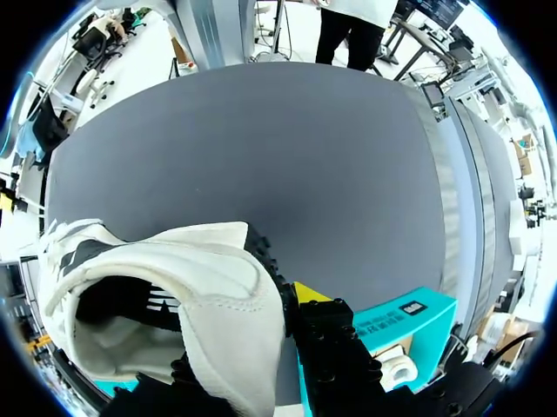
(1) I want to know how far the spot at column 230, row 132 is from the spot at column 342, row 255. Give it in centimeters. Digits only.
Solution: 34.9
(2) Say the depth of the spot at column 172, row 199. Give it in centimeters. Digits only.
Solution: 34.0
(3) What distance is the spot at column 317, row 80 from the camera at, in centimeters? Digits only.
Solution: 38.4
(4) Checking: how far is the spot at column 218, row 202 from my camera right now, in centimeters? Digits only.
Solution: 34.5
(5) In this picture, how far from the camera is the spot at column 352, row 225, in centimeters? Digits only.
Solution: 36.0
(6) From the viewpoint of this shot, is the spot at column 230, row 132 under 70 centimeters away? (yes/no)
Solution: Yes
